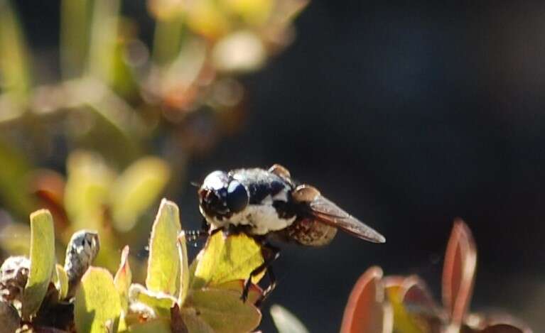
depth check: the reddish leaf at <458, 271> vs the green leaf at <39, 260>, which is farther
reddish leaf
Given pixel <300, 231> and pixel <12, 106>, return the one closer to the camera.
pixel <300, 231>
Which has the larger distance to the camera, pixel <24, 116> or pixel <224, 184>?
pixel <24, 116>
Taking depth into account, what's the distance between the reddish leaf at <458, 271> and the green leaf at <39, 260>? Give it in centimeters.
4.5
